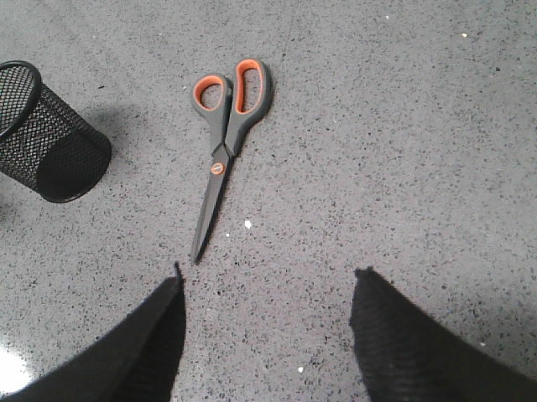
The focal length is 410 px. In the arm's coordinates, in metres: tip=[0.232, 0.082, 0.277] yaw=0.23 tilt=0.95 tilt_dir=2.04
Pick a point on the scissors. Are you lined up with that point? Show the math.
Scissors: pixel (230, 121)
Going straight down, the gripper lands at: (362, 375)
Gap right in the picture ≈ -0.081 m
Gap up in the picture ≈ 0.206 m
Picture right, in the arm's axes = (cos(yaw), sin(yaw)) = (cos(0.23), sin(0.23)) = (0.974, 0.228)
Picture up, in the arm's axes = (-sin(yaw), cos(yaw)) = (-0.228, 0.974)
Move = gap right × picture right + gap up × picture up = -0.081 × (0.974, 0.228) + 0.206 × (-0.228, 0.974) = (-0.126, 0.182) m
Target = tip + move = (0.232, 0.082) + (-0.126, 0.182) = (0.106, 0.264) m
Distance to move = √((-0.126)² + 0.182²) = 0.221 m
Lined up (within 0.02 m)? 0.221 ≥ 0.02, so no
